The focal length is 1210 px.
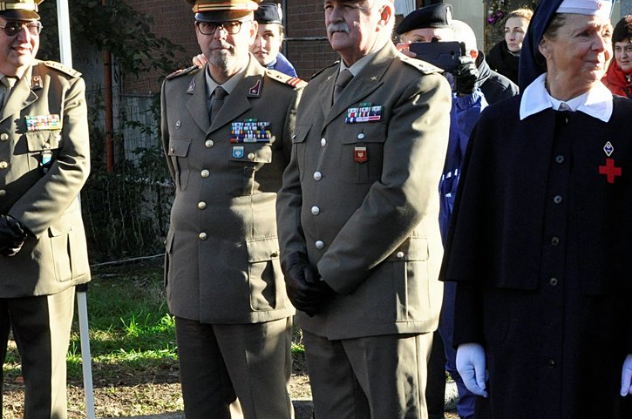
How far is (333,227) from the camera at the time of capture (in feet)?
13.9

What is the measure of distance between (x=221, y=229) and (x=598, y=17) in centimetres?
186

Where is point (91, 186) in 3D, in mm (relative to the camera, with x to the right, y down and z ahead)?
(-2298, -228, 12589)

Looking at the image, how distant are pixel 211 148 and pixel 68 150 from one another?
43.9 inches

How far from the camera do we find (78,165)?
5.72m

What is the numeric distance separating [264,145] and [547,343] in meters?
1.68

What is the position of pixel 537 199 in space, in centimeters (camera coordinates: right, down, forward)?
(66, -3, 360)

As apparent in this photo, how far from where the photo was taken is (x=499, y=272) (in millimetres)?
3663

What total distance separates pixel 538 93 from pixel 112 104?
11.3m

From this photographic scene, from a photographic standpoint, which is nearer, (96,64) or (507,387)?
(507,387)

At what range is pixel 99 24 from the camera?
40.9 feet

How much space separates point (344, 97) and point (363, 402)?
42.6 inches

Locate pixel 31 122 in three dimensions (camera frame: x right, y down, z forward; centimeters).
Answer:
(-128, -39, 558)

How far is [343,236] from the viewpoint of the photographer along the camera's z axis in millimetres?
4115

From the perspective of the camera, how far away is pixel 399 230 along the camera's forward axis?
4.08m

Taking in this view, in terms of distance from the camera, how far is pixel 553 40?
3.59m

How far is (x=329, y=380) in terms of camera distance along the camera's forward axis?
4319 millimetres

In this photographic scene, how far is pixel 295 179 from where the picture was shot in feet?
14.7

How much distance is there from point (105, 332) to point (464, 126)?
12.1ft

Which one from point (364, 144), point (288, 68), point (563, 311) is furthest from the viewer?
point (288, 68)

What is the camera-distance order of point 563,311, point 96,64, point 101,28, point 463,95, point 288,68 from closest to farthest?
point 563,311 → point 463,95 → point 288,68 → point 101,28 → point 96,64

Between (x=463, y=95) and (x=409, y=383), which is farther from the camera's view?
(x=463, y=95)
